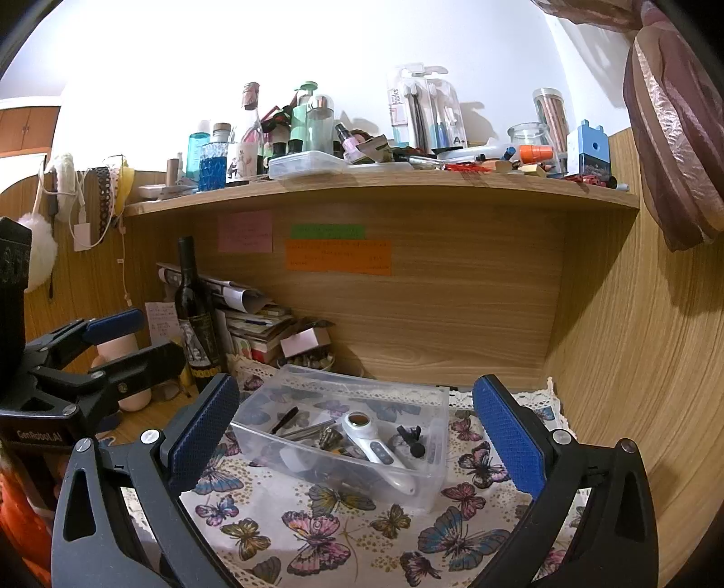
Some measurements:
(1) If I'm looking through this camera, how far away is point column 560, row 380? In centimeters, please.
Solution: 35.7
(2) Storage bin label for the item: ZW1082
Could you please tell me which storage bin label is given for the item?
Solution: ZW1082
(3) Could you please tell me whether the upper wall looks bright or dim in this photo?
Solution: Very bright, nearly washed out
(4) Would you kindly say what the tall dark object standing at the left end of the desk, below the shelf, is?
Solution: It is a dark glass bottle.
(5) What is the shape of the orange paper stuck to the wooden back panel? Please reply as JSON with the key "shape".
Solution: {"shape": "rectangle"}
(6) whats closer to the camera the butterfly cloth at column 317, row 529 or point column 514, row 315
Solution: butterfly cloth at column 317, row 529
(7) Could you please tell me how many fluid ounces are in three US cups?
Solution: Three US cups equal 24 US fluid ounces.
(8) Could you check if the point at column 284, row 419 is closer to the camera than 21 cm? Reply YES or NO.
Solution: NO.
